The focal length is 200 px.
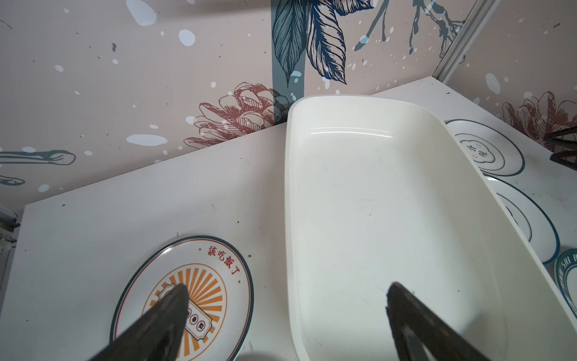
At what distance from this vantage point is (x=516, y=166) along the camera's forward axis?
0.482 m

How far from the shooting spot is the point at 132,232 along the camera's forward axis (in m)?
0.343

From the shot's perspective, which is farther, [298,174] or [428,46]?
[428,46]

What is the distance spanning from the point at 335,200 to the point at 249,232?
0.556 ft

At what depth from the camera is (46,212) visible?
13.95 inches

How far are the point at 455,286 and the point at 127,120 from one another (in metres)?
0.606

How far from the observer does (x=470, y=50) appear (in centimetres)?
64.9

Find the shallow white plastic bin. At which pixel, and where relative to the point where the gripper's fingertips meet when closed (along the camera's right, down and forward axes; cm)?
(368,203), offset (15.8, -0.1, 29.7)

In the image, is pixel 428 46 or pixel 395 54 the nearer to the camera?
pixel 395 54

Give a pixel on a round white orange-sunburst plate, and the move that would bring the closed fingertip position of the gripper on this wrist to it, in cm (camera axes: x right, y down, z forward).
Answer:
(218,282), offset (-10.2, 9.7, 21.0)

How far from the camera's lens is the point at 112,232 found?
1.123 ft

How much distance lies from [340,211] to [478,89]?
0.683m

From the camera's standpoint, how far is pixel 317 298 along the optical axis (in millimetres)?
295

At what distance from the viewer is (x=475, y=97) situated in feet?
2.215

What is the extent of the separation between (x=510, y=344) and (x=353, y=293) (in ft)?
0.649

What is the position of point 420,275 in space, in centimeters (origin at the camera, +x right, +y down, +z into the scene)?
(21.1, 14.7, 32.1)

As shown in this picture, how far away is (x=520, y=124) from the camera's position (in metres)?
0.604

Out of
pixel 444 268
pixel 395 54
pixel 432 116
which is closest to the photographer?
pixel 444 268

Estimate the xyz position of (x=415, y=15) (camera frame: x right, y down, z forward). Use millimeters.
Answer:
(333, -389, 524)
